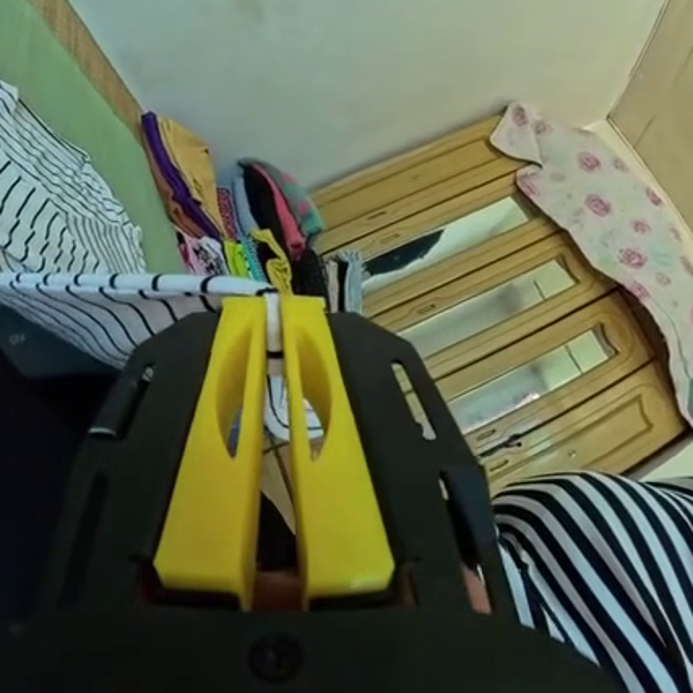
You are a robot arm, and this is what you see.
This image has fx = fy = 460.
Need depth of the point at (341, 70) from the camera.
That's 7.2 feet.
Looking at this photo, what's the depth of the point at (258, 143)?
Looks like 8.1 feet.
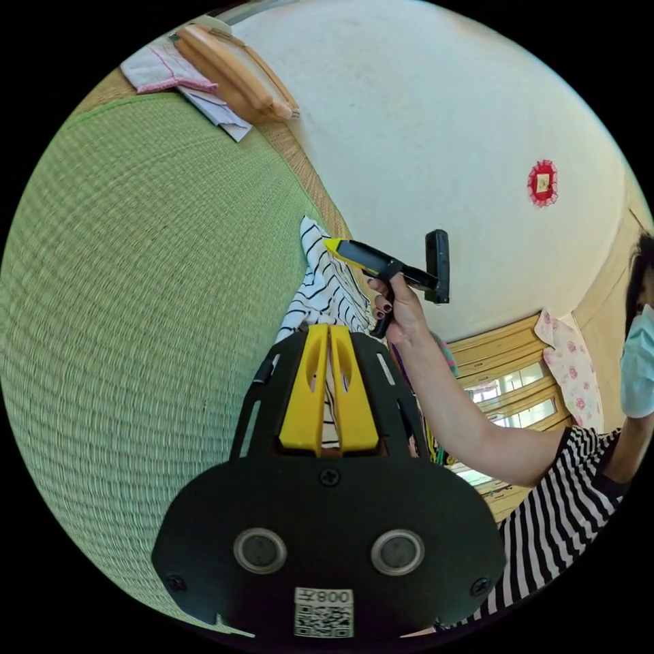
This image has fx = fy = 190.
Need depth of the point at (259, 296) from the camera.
That's 0.8 feet.
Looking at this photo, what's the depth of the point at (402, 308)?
Looks like 0.9 feet.
